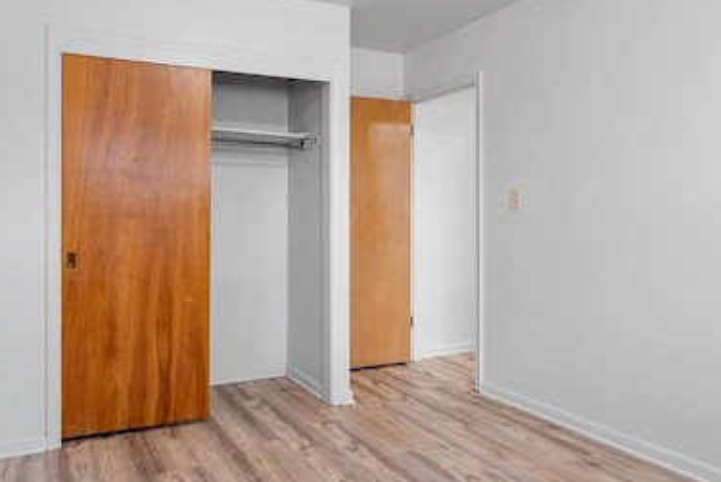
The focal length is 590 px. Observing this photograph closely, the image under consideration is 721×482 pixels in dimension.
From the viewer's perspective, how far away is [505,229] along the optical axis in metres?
3.72

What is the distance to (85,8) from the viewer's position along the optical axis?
2851mm

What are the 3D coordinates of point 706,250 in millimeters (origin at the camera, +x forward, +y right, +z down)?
(2667, 1484, 40)

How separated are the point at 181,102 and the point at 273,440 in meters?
1.83

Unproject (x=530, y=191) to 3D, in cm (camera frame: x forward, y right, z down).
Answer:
(354, 99, -30)

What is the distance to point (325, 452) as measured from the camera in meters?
2.84

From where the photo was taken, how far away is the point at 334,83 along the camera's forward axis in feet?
11.7

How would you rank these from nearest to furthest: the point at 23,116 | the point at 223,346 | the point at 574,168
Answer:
the point at 23,116 → the point at 574,168 → the point at 223,346

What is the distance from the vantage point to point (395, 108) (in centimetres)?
447

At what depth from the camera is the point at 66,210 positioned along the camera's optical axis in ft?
9.22

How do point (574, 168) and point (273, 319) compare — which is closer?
point (574, 168)

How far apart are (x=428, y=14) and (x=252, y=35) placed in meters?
1.18

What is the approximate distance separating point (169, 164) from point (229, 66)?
2.14ft

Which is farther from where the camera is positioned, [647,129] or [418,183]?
[418,183]

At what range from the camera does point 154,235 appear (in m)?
3.02

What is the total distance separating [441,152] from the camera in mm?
4839

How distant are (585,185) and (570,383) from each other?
1.07 metres

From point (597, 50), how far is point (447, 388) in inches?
88.0

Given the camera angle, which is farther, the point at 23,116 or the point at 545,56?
the point at 545,56

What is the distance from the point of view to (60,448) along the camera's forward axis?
2.78 meters

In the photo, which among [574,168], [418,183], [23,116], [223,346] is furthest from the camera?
[418,183]

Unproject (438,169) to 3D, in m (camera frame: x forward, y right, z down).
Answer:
(4.81, 0.61, -0.58)

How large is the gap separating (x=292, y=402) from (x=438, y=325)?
1.68 metres
